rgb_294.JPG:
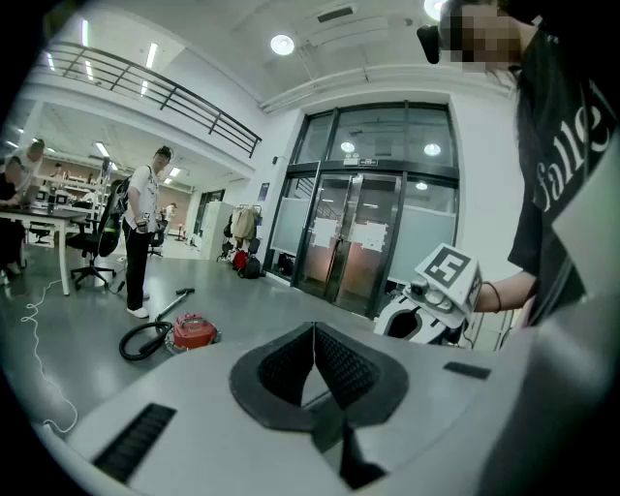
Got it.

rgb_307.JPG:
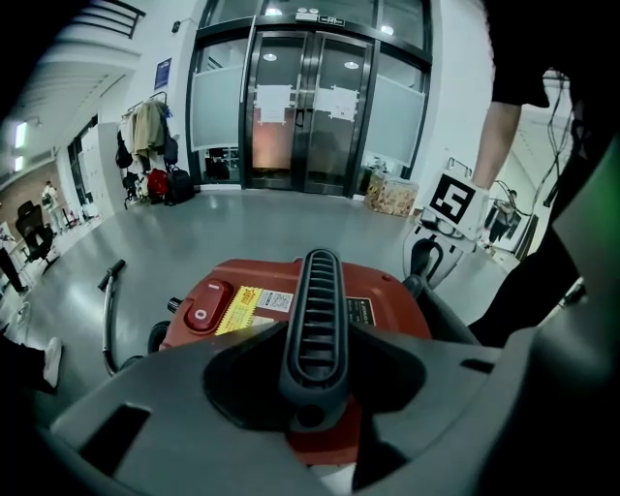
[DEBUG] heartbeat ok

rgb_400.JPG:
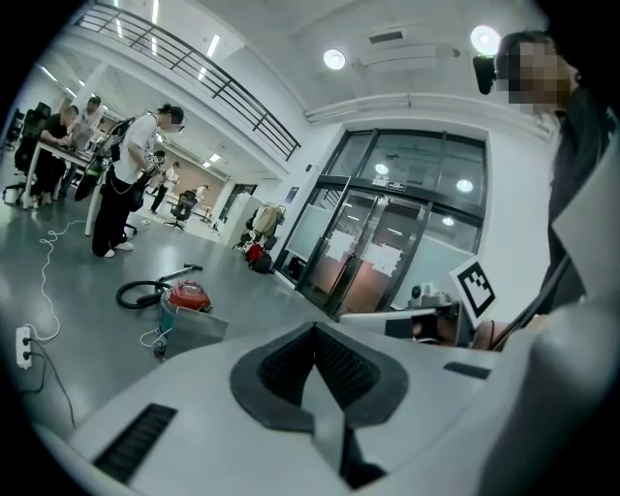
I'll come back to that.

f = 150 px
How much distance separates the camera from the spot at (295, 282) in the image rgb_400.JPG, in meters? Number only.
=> 3.2
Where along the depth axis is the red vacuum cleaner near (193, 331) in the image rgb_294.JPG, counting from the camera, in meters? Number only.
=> 0.6
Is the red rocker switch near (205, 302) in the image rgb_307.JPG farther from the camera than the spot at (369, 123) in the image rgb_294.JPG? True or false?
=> false
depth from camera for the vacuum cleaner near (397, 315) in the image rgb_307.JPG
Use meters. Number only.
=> 0.1
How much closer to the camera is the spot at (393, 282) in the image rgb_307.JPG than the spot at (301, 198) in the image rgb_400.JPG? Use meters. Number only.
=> 3.4
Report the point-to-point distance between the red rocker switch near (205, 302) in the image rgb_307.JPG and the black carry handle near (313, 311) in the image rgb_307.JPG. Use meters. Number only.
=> 0.1
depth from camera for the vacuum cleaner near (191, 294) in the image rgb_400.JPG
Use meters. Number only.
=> 0.7
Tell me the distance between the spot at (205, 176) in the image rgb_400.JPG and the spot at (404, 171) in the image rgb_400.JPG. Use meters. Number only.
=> 8.7
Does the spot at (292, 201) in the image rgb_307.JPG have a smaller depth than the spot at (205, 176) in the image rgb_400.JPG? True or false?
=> true
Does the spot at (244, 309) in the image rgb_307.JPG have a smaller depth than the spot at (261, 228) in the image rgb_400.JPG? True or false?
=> true
